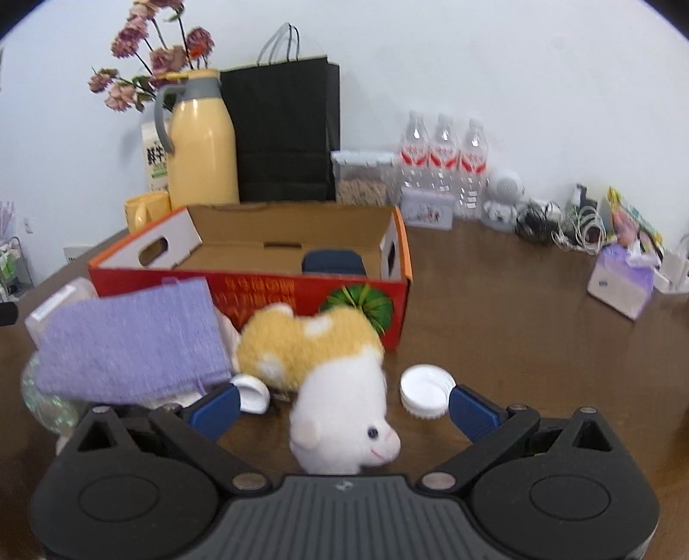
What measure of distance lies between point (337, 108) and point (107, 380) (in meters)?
0.619

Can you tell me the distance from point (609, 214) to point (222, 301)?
2.618 ft

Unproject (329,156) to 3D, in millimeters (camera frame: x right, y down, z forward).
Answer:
(-29, -242, 596)

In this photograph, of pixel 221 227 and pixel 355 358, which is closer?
pixel 355 358

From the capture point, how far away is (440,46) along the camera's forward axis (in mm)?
535

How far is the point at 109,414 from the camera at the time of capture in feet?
0.224

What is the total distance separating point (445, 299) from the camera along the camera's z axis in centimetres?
35.6

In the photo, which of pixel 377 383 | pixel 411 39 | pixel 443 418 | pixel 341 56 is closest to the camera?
pixel 377 383

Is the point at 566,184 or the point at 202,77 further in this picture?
the point at 566,184

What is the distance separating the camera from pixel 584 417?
69 mm

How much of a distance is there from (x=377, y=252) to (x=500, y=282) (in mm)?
178

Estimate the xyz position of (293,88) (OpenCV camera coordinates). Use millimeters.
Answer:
(-99, -376, 543)

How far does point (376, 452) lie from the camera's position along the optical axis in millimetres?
155

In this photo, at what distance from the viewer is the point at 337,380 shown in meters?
0.178

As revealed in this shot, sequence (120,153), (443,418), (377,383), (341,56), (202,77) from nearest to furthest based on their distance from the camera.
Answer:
(377,383) < (443,418) < (202,77) < (341,56) < (120,153)

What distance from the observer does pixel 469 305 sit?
1.131 feet

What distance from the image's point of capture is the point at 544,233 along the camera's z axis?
1.900ft

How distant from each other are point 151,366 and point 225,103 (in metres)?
0.605

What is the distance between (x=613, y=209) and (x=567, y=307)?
1.456 feet

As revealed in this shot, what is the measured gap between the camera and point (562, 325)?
0.311 metres

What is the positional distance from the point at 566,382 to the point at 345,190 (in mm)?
494

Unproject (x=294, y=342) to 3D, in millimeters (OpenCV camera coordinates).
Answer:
(-33, 40, 206)

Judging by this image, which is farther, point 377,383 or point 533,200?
point 533,200
